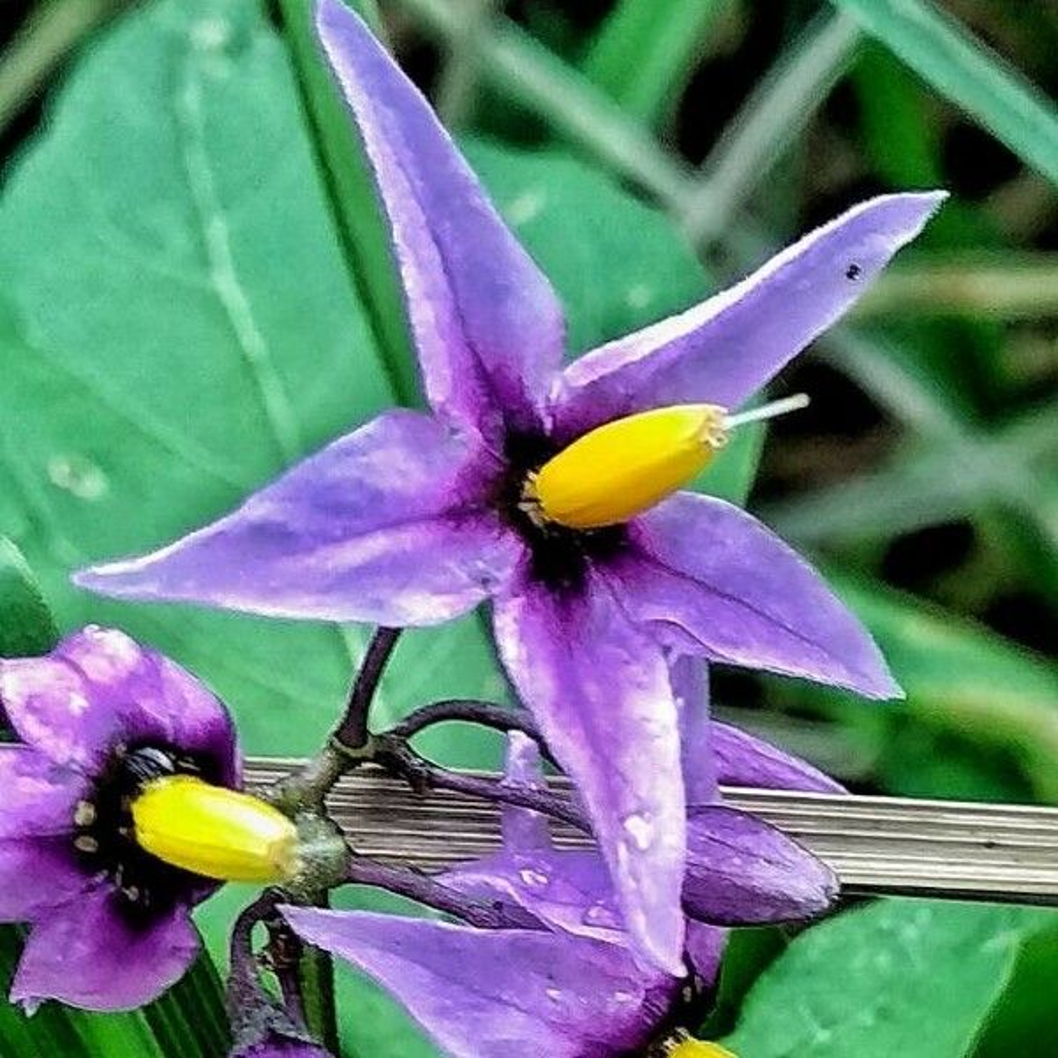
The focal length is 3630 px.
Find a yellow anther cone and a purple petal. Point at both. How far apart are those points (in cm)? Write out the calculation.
Yellow anther cone: at (626, 466), depth ≈ 9.3 cm
Purple petal: at (346, 535), depth ≈ 9.0 cm
Gap in the image plane ≈ 0.7 cm
Depth gap = 9.3 - 9.0 = 0.3 cm
Straight-line distance = √(gap in the image plane² + depth gap²) = √(0.7² + 0.3²) = 0.8 cm
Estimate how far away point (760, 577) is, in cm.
9.5
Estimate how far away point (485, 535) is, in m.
0.095
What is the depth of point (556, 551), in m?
0.096
